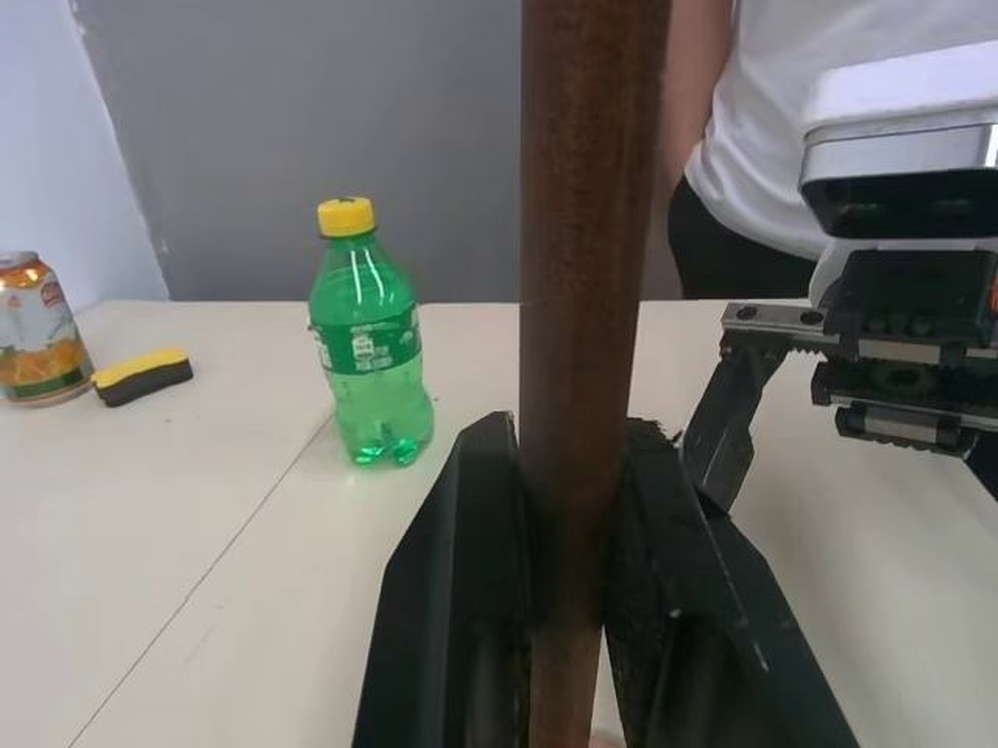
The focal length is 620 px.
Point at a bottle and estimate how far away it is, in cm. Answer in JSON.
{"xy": [362, 303], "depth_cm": 33.3}
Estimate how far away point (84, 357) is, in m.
0.505
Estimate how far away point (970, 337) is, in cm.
13.9
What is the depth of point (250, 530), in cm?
33.6
